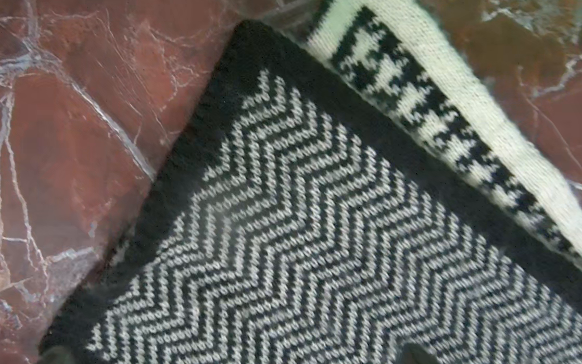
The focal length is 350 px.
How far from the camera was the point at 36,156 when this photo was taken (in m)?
0.161

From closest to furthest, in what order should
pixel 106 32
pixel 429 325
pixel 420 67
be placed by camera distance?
pixel 106 32, pixel 420 67, pixel 429 325

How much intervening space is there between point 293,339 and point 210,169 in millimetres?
102

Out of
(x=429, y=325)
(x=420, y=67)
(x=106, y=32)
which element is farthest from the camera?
(x=429, y=325)

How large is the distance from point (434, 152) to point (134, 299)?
7.03 inches

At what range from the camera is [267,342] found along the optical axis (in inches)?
7.89

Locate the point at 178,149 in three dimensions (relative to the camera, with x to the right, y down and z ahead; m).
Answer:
(-0.057, -0.015, 0.169)

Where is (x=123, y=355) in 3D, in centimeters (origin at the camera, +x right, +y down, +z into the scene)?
(-9.4, 9.1, 18.7)

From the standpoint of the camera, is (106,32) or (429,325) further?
(429,325)

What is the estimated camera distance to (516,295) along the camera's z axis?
0.224m

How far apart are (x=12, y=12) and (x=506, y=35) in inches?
10.01

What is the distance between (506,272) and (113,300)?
21.7 centimetres

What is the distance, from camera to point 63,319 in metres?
0.174

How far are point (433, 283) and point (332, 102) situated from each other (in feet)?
0.365

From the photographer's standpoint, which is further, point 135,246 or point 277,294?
point 277,294

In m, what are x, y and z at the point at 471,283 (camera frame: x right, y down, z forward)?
(0.098, 0.052, 0.218)

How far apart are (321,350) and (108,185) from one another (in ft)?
0.480

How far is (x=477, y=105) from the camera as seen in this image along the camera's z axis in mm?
203

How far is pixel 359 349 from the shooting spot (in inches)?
8.37

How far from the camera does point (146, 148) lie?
173 millimetres

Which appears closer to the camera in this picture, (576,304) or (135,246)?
(135,246)

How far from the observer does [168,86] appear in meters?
0.170

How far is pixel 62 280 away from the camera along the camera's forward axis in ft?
0.572
